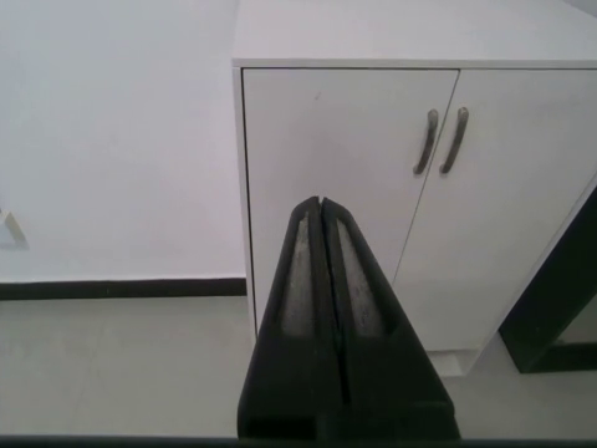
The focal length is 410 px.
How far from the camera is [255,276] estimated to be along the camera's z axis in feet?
2.19

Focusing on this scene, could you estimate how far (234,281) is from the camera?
1.12 metres

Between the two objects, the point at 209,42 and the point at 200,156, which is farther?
the point at 200,156

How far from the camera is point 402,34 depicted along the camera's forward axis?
0.50m

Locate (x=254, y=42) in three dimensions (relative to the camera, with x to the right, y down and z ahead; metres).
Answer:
(-0.049, -0.200, 0.453)

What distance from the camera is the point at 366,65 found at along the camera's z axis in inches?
17.52

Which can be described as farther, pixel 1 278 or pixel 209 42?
pixel 1 278

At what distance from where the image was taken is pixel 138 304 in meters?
1.12

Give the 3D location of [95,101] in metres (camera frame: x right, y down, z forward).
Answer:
(-0.376, -0.226, 0.746)

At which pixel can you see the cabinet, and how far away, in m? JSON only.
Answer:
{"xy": [450, 187], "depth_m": 0.587}

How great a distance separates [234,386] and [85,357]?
387mm

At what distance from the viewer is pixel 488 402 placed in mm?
992

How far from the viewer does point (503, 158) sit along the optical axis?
22.04 inches

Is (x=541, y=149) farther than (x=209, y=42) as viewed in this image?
No

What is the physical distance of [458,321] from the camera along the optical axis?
2.765ft

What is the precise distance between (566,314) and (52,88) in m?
1.09

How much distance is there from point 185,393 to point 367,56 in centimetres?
84.9

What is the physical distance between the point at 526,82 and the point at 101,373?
3.422 feet
